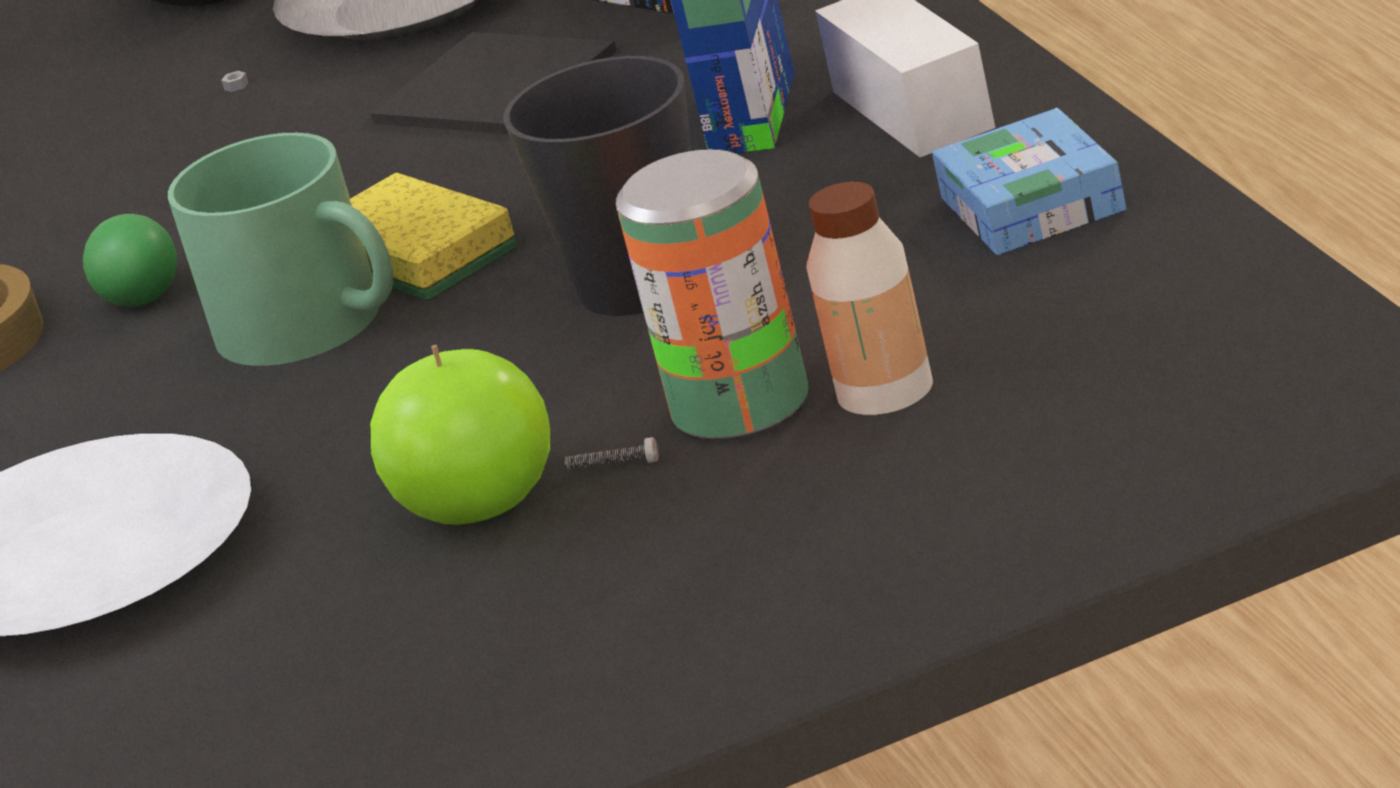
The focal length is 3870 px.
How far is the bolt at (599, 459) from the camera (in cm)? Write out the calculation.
Actual size: about 4.4 cm
Edge pixels: (567, 466), (657, 448)
Apparent size = sqrt((657 - 567)^2 + (466 - 448)^2) = 92 px
Distance = focal length * actual size / apparent size = 3870 * 4.4 / 92 = 185.1 cm
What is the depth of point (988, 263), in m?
1.889
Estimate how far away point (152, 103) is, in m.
2.297
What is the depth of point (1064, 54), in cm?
374.0
